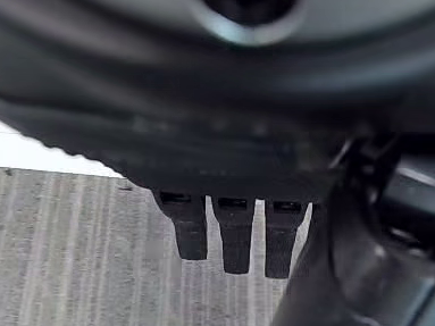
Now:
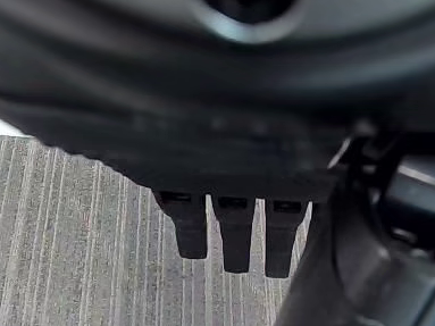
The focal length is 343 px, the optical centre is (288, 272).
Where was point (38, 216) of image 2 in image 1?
[85, 254]
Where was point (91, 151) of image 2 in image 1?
on the gripper
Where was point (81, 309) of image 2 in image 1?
out of view
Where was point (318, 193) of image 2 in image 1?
on the gripper
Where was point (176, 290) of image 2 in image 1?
out of view
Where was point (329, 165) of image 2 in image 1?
on the gripper
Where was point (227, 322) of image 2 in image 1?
out of view
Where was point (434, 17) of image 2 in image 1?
on the gripper
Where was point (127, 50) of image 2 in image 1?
on the gripper
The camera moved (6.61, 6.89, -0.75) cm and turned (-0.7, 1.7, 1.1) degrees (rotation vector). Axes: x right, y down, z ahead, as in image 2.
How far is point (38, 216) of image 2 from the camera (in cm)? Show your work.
In image 1: (85, 254)
Lens distortion: small
Corrected for the turn = (85, 254) rotated by (0.7, -1.7, -1.1) degrees = (71, 254)
Shift in y = 254 - 216 = 38 px
Pixels from centre = 254 - 272 = -18 px
Depth = (focal length × move down - pixels from centre × move ahead) / shift = (343 × 6.89 - (-18) × (-0.75)) / 38 = (2363.27 - 13.5) / 38 = 2349.77 / 38 = 61.8 cm
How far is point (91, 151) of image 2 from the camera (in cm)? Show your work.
In image 1: it moves with the camera, so can't triangulate
Estimated depth ≈ 6.1 cm
